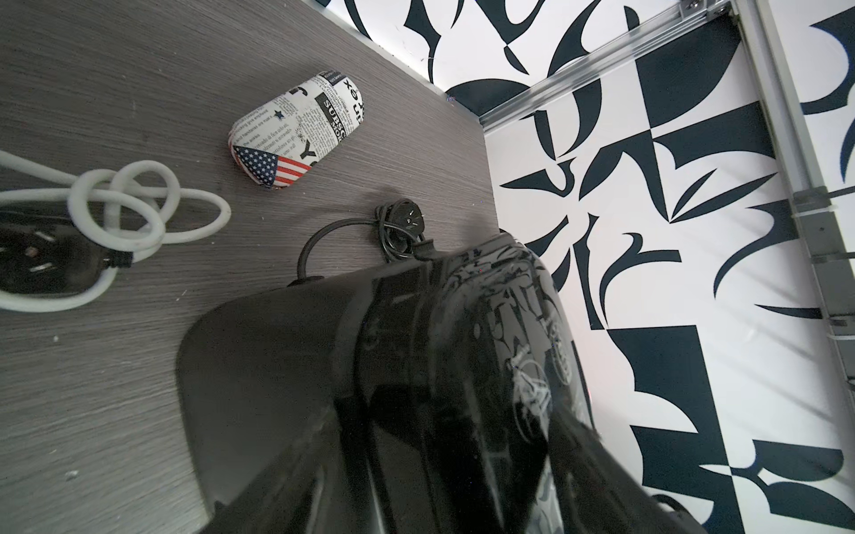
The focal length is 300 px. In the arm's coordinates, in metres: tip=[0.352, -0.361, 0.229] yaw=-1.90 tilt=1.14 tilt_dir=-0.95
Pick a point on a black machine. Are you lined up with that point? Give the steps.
Black machine: at (336, 423)
Where the gripper would land if it went straight down: (435, 426)
Offset right in the image ≈ -0.027 m
Offset up in the image ≈ 0.002 m
Image right, in the arm's axes = (cos(yaw), sin(yaw)) = (cos(-1.90), sin(-1.90)) = (-0.323, -0.946)
Image up, in the arm's axes = (-sin(yaw), cos(yaw)) = (0.946, -0.323)
Move = offset right * image right + offset up * image up = -0.027 * (-0.323, -0.946) + 0.002 * (0.946, -0.323) = (0.011, 0.025) m
Goal = tip + move = (0.352, -0.361) + (0.011, 0.025) = (0.363, -0.336) m
Distance to move = sqrt(0.011^2 + 0.025^2) = 0.027 m
Lined up (within 0.02 m)? 0.027 >= 0.02, so no
